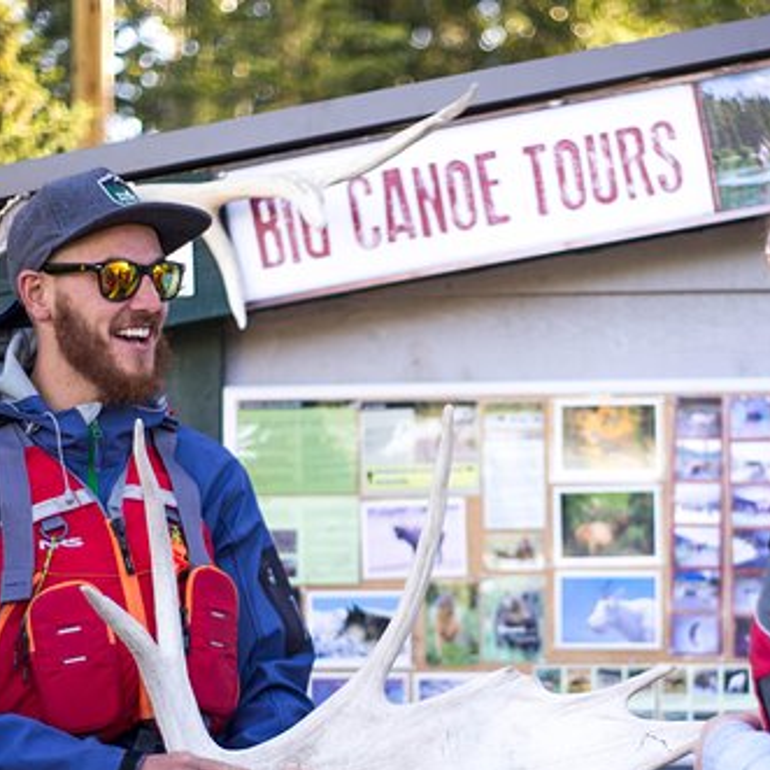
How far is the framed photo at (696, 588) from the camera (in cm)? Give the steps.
Endpoints: (671, 591), (721, 591)
Physical size ≈ 12.5 cm
Size in pixels = 721 - 671 = 50 px
Focal length ≈ 1810 px
Depth = focal length * physical size / size in pixels = 1810 * 12.5 / 50 = 452.5 cm
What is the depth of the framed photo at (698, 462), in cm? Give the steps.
Endpoints: (674, 460), (723, 460)
Physical size ≈ 12.2 cm
Size in pixels = 723 - 674 = 49 px
Depth = focal length * physical size / size in pixels = 1810 * 12.2 / 49 = 450.7 cm
